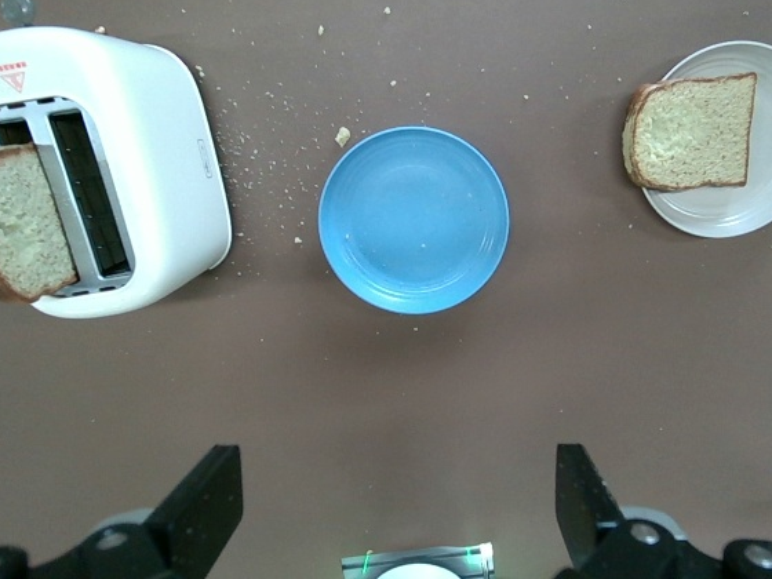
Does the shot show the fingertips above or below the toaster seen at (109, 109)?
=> below
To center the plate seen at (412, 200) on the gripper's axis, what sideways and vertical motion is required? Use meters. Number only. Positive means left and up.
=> [+0.014, +0.083]
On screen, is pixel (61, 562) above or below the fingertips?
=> below
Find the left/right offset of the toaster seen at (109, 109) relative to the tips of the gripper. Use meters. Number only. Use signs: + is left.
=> +0.230
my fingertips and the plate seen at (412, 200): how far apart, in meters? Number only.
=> 0.423
